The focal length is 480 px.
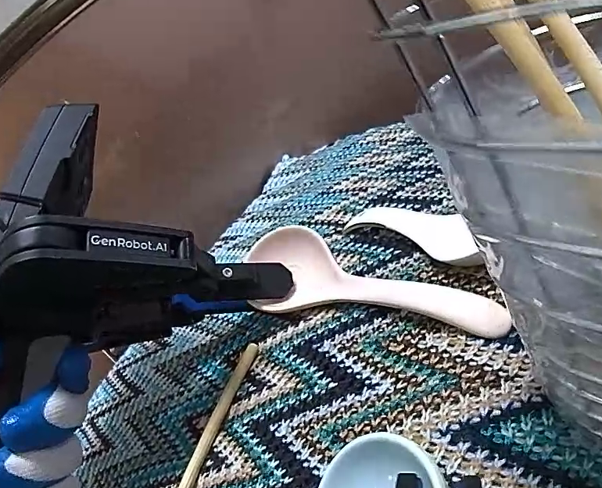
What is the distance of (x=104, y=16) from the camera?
388 millimetres

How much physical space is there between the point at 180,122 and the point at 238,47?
8.6 cm

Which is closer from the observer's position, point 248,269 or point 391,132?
point 248,269

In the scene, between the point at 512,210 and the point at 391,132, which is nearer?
the point at 512,210

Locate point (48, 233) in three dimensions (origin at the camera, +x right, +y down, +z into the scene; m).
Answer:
(-0.091, -0.009, 0.156)

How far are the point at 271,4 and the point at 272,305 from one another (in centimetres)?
30.9

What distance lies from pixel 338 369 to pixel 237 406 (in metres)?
0.05

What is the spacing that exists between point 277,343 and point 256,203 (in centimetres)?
22.1

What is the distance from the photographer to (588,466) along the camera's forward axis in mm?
98

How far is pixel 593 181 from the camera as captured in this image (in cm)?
5.8

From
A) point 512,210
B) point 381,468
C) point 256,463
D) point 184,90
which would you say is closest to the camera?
point 512,210

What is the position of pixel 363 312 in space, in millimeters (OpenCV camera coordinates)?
(28, 30, 208)

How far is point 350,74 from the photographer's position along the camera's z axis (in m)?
0.46

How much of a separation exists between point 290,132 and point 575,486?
41.6 centimetres

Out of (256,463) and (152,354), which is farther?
(152,354)

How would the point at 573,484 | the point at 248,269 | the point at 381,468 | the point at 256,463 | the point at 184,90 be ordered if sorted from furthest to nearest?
the point at 184,90 → the point at 248,269 → the point at 256,463 → the point at 381,468 → the point at 573,484

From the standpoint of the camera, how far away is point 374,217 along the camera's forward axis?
0.26m

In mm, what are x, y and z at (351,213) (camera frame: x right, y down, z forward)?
(31, -19, 299)

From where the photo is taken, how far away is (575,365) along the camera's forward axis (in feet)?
0.28

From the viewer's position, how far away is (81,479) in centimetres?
24.8

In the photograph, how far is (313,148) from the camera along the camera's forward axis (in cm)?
47.5

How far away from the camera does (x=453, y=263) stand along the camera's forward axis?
192mm

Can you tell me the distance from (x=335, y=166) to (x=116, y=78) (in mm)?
228
